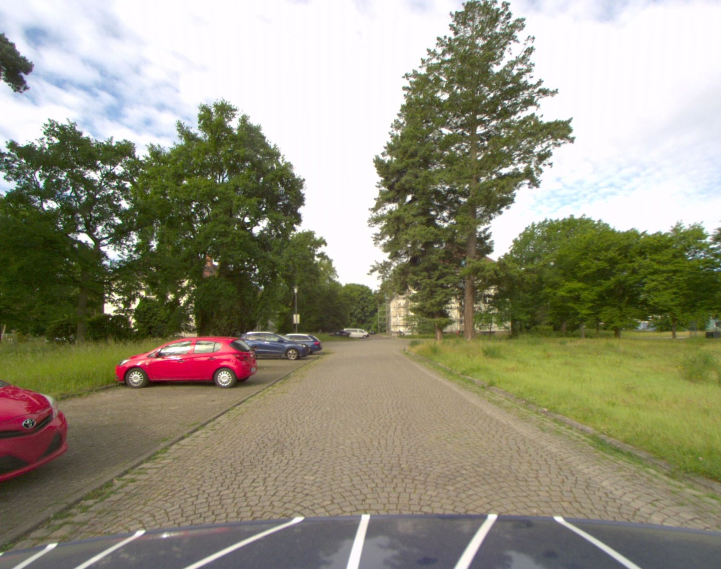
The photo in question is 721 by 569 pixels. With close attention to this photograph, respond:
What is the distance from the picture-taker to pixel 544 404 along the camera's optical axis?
283 inches

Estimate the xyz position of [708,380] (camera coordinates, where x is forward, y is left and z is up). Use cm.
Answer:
(941, -909, -251)

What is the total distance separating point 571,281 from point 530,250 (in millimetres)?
17920

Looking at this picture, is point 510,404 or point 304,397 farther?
point 304,397

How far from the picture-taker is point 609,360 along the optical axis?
15482 millimetres

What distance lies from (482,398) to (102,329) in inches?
1600

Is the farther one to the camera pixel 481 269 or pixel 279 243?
pixel 279 243

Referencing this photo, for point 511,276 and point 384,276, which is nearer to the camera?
point 511,276

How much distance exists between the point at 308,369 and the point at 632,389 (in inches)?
468

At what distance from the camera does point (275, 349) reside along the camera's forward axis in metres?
20.7

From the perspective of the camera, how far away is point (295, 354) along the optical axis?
68.0ft

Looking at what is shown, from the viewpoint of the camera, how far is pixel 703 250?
3043 cm

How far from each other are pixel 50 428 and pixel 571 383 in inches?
420

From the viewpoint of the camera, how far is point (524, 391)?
8.55m

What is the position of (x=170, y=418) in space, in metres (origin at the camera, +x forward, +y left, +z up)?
(7.47, 3.87, -2.75)

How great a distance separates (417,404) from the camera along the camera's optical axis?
808 centimetres

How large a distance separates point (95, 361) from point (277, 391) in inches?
213

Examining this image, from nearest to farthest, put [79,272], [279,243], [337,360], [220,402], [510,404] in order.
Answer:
[510,404] → [220,402] → [337,360] → [79,272] → [279,243]

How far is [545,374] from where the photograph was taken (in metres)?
11.6

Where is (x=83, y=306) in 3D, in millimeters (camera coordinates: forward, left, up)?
(29787, 21670, -1802)

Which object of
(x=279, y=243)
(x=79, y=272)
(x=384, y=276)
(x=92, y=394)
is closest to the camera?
(x=92, y=394)

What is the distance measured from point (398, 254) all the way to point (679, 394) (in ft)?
92.5

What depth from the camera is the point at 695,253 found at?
31.1 meters
